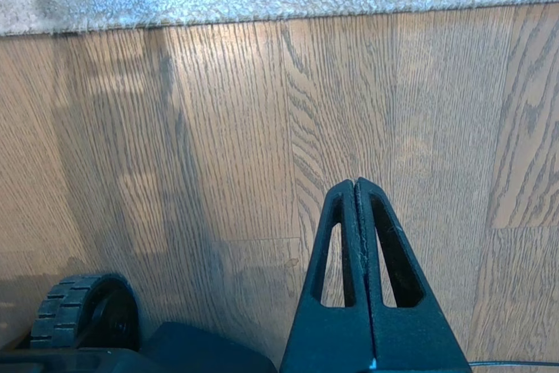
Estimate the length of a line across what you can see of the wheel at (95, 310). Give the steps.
Real span ≈ 12.7 cm
Edge pixels: (38, 310), (136, 311)
Span in the image = √((136 − 38)² + (311 − 310)²) = 98 px
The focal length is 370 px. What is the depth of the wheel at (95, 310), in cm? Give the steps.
Distance from the camera = focal length × real span ÷ span in the image = 370 × 12.7 ÷ 98 = 47.9 cm
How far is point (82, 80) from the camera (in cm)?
41.6
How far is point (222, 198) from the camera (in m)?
0.474
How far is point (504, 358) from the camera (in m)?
0.572
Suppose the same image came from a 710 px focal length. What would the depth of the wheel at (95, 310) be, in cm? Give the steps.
Distance from the camera = focal length × real span ÷ span in the image = 710 × 12.7 ÷ 98 = 92.0 cm
